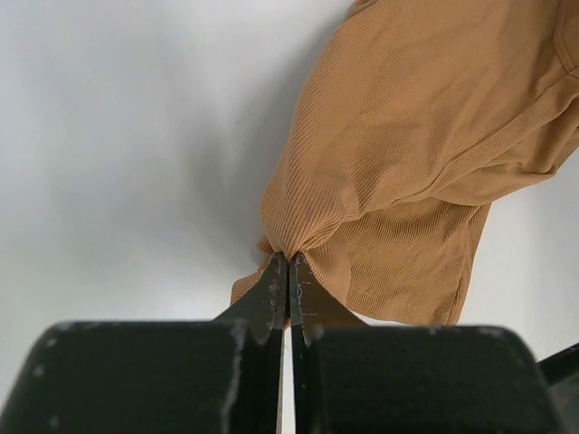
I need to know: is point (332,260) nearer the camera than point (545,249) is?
Yes
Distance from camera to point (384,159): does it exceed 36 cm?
No
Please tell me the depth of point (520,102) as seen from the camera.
24 cm
